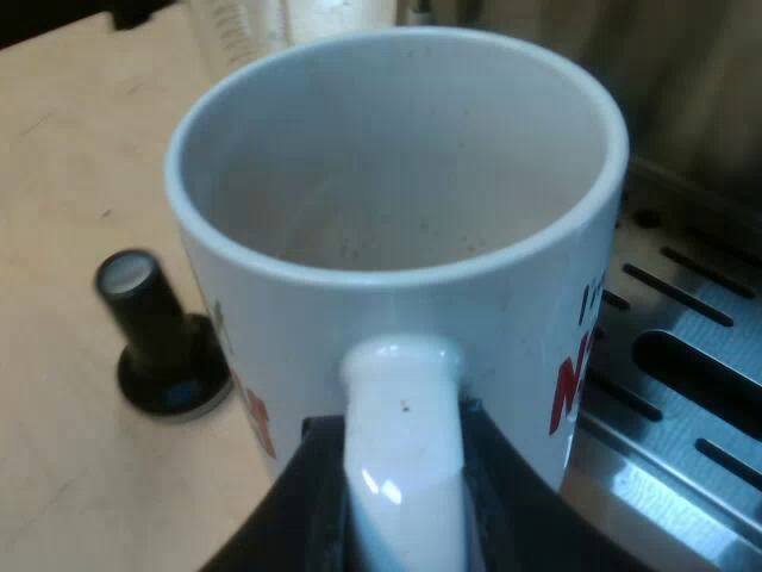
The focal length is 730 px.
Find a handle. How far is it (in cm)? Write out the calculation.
Position in the image: (403, 441)
Endpoints: (344, 454), (462, 452)
Span in the image = sqrt((462 - 344)**2 + (454 - 452)**2) = 118 px
Actual span ~ 1.5 cm
Depth = focal length * actual span / span in the image = 730 * 1.5 / 118 = 9.3 cm
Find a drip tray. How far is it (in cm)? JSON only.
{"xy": [668, 440], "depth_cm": 22.8}
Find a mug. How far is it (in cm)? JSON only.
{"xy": [395, 197], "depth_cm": 18.5}
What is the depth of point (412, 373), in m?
0.11
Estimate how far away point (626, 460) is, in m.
0.23
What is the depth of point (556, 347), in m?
0.13
